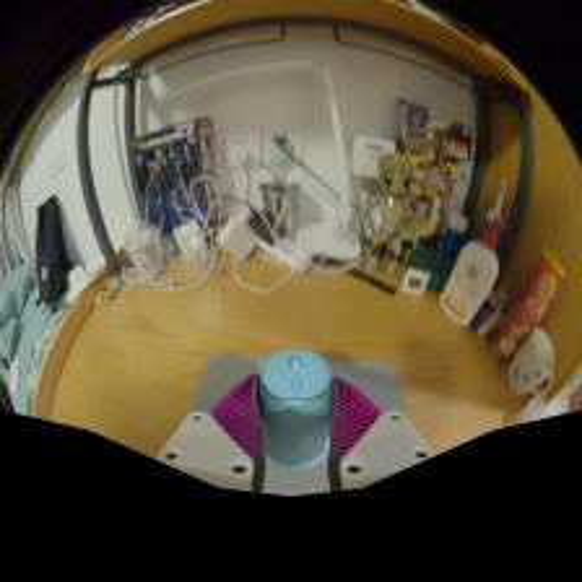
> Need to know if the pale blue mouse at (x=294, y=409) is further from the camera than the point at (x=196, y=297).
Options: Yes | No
No
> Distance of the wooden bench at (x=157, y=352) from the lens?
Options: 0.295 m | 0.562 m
0.295 m
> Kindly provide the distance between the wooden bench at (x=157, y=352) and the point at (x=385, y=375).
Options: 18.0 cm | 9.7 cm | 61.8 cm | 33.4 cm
33.4 cm
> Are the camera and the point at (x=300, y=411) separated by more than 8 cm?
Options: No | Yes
Yes
